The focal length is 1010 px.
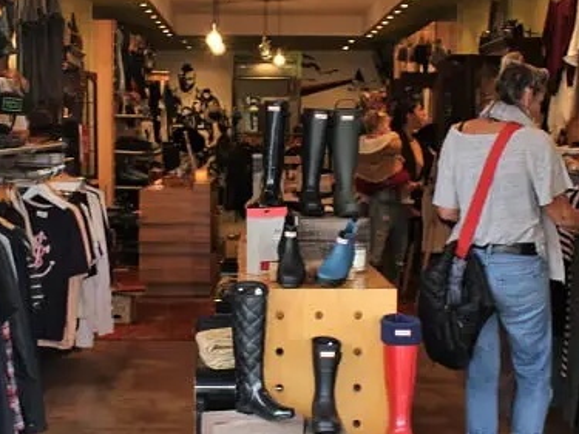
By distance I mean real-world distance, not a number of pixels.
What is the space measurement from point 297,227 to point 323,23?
13.2 m

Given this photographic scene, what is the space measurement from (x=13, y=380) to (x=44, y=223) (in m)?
1.21

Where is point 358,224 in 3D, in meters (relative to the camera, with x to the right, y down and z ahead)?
(0.26, 0.03, 3.78)

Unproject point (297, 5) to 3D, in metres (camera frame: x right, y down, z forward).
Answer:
(0.12, -3.22, 15.25)

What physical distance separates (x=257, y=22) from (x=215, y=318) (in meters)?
13.3

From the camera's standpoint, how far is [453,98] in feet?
27.2

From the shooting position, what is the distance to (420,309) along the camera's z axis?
4.00 metres

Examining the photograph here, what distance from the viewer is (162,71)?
17200mm

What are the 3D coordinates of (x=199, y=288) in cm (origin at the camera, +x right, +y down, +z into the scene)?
(-77, 61, 872)

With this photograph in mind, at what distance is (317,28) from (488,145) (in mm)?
12915

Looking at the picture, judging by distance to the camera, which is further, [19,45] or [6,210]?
[19,45]

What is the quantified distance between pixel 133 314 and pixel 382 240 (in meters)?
1.98

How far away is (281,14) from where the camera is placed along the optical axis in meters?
16.1

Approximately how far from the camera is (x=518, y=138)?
3.91 metres

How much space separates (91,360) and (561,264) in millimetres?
3374

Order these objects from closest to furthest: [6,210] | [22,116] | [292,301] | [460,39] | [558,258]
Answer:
1. [292,301]
2. [558,258]
3. [6,210]
4. [22,116]
5. [460,39]

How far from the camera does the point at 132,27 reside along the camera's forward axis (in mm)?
14829

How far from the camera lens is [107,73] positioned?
39.5ft

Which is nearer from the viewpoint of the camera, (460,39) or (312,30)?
(460,39)

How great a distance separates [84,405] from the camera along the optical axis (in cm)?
541

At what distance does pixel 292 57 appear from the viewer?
62.0 ft

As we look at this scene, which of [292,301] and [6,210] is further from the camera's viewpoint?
[6,210]

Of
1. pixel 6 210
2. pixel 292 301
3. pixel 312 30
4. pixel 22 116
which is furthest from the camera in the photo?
pixel 312 30
